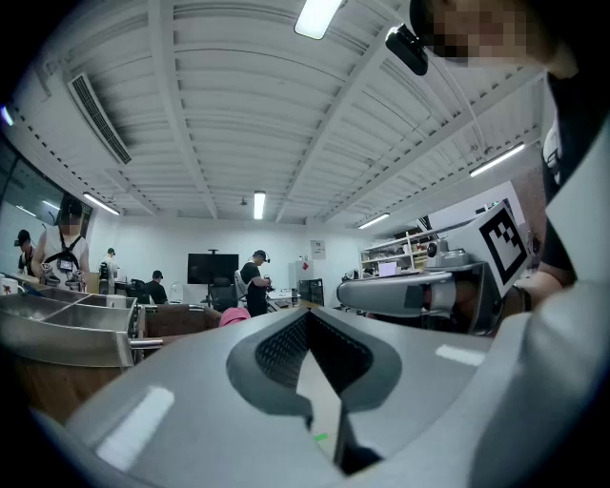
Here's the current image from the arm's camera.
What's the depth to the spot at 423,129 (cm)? 165.2 centimetres
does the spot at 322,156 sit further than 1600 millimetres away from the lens yes
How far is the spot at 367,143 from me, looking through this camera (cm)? 206.3 centimetres
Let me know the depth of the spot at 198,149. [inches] 70.3 inches
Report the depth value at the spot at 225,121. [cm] 150.5 centimetres
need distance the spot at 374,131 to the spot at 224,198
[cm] 332.1 centimetres
